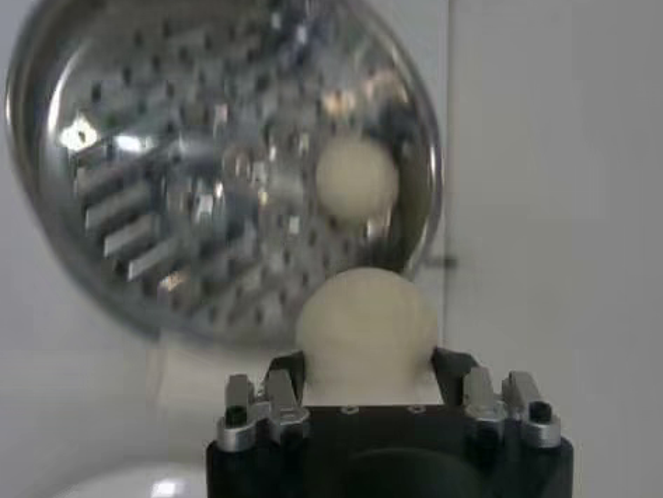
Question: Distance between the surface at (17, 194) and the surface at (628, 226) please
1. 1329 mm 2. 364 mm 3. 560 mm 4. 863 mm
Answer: 3

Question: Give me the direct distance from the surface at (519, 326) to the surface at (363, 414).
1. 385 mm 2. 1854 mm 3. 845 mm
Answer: 1

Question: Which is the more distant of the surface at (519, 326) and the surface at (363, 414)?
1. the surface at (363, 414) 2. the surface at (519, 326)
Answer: 2

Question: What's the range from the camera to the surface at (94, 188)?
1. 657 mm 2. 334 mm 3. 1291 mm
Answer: 2

